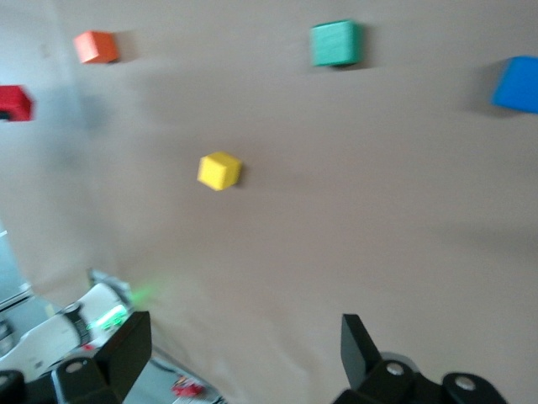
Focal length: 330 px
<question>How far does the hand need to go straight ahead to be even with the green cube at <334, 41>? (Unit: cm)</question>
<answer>27 cm</answer>
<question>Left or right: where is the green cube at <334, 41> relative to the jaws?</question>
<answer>Right</answer>
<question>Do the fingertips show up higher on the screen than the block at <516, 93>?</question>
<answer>No</answer>
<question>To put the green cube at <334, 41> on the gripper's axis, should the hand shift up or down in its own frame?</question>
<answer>Up</answer>
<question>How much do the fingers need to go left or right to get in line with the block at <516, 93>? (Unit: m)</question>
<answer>0.26 m to the right</answer>
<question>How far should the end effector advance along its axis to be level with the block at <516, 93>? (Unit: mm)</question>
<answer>183 mm</answer>
